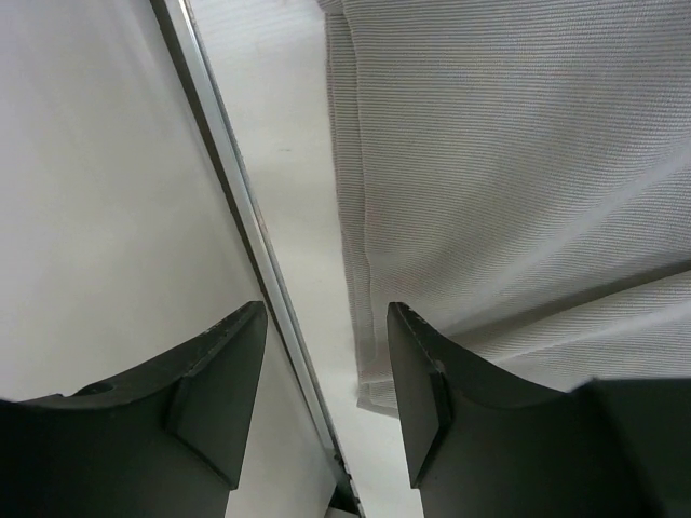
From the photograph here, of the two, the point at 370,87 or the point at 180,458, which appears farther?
the point at 370,87

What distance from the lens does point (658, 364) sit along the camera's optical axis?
0.472 ft

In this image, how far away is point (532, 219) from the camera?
13.9cm

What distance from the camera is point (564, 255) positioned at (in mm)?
141

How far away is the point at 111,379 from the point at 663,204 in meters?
0.151

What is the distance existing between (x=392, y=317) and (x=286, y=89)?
0.089 metres

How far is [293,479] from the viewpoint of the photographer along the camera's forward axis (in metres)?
0.328

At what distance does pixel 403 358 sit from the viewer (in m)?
0.119

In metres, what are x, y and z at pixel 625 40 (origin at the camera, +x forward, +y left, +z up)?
(0.106, -0.073, 0.057)

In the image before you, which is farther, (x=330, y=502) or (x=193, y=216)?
(x=330, y=502)

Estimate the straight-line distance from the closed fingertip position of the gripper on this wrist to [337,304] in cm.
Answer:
4.7

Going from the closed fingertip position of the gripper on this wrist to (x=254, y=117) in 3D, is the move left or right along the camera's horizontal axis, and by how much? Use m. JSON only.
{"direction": "left", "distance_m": 0.027}

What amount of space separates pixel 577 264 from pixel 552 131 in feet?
0.154

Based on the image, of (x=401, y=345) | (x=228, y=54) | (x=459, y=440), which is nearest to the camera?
(x=459, y=440)

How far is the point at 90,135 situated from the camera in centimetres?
18.3

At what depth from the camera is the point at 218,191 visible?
0.249 metres

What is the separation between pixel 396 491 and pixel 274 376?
112 mm

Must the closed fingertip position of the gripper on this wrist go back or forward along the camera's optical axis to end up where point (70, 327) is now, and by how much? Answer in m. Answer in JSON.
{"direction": "forward", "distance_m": 0.023}

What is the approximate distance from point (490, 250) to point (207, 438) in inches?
4.36

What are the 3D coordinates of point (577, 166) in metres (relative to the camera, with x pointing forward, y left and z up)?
(0.126, -0.072, 0.030)

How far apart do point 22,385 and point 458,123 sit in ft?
0.595

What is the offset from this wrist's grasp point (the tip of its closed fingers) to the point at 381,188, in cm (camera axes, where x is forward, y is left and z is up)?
(0.5, -2.1, 4.5)

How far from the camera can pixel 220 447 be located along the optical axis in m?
0.100

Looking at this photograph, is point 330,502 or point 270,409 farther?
point 330,502

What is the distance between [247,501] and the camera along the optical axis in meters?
0.278

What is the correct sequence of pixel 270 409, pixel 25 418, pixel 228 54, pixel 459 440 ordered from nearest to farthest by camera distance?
pixel 25 418
pixel 459 440
pixel 228 54
pixel 270 409

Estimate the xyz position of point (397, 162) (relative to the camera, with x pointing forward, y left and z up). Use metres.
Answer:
(0.147, -0.021, 0.036)
